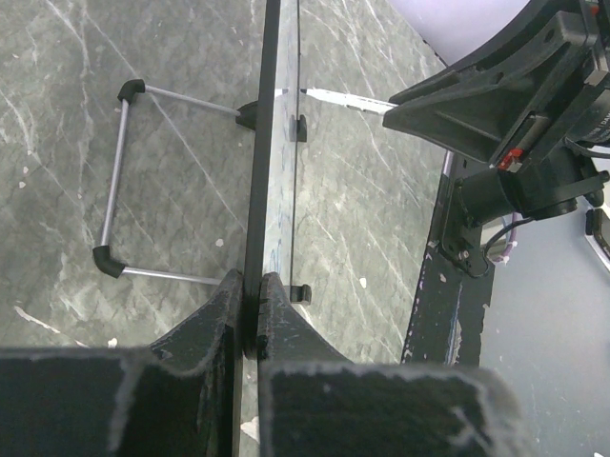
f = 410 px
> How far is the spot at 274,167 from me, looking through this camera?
~152 mm.
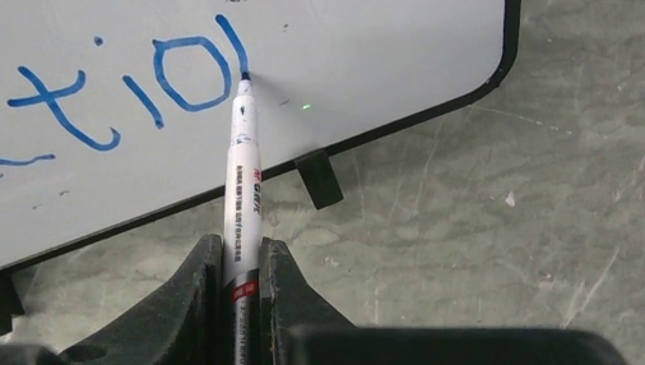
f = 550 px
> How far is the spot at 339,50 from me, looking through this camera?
~190 mm.
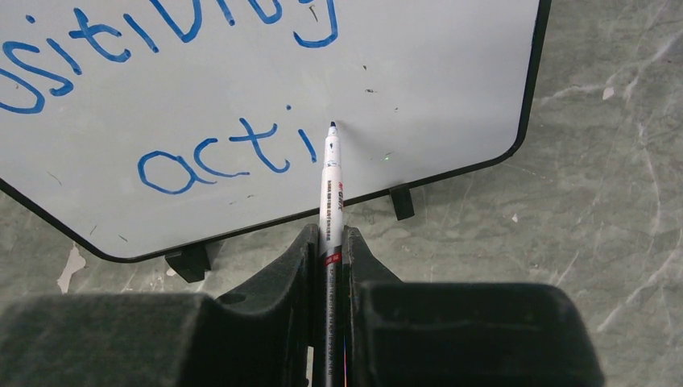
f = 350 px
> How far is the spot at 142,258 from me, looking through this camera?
~246 mm.
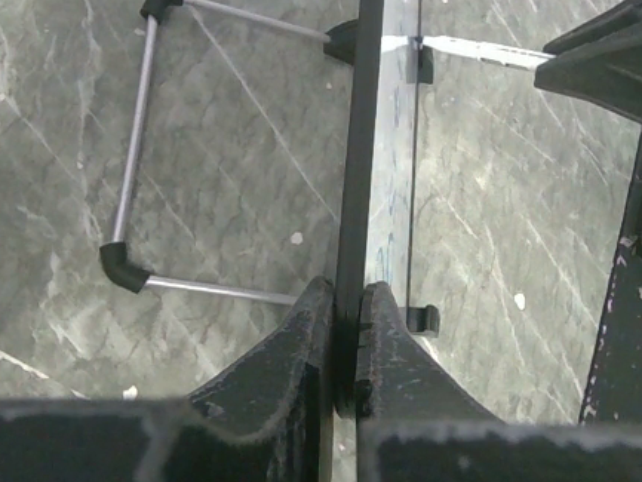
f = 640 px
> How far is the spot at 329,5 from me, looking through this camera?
~391 mm.
